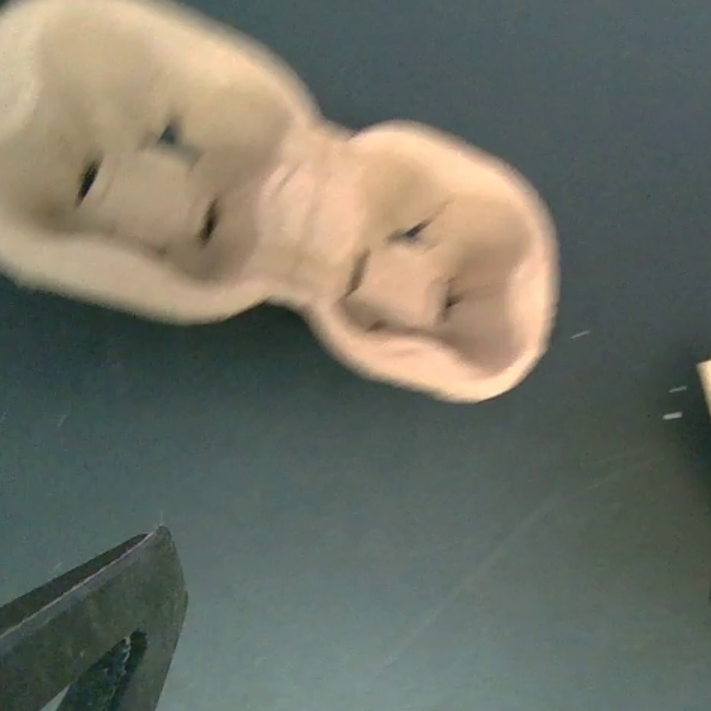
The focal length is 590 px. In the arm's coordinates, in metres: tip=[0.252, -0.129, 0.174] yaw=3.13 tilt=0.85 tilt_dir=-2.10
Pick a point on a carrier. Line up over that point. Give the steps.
Carrier: at (262, 212)
Going straight down, the gripper lands at: (247, 540)
Offset right in the picture ≈ -0.016 m, ignoring height (the point only appears right of the landing spot because of the viewpoint)
Offset up in the picture ≈ 0.113 m
Picture right, in the arm's axes = (cos(yaw), sin(yaw)) = (cos(3.13), sin(3.13)) = (-1.000, 0.012)
Picture up, in the arm's axes = (-sin(yaw), cos(yaw)) = (-0.012, -1.000)
Move = offset right · picture right + offset up · picture up = -0.016 · (-1.000, 0.012) + 0.113 · (-0.012, -1.000) = (0.015, -0.113) m
Goal = tip + move = (0.252, -0.129) + (0.015, -0.113) = (0.267, -0.242) m
Distance to move = √(0.015² + (-0.113)²) = 0.114 m
Lined up already (within 0.02 m)? 0.114 ≥ 0.02, so no
